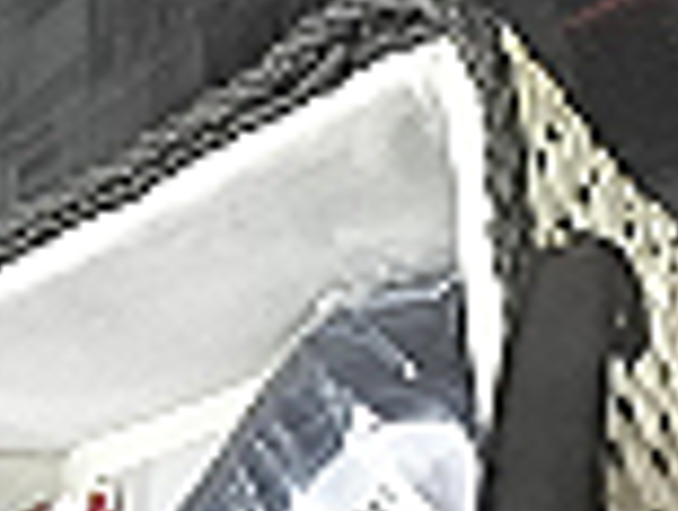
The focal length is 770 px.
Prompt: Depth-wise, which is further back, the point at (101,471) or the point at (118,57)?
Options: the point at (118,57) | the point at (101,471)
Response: the point at (118,57)

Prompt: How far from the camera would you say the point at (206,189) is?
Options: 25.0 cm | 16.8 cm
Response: 25.0 cm

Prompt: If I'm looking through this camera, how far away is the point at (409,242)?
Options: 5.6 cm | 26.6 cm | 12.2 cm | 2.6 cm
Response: 26.6 cm

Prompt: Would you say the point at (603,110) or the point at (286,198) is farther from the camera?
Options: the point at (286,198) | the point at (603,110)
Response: the point at (603,110)

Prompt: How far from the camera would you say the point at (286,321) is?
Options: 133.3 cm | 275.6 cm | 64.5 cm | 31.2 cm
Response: 31.2 cm

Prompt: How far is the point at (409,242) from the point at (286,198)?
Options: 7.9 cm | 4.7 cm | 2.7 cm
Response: 4.7 cm

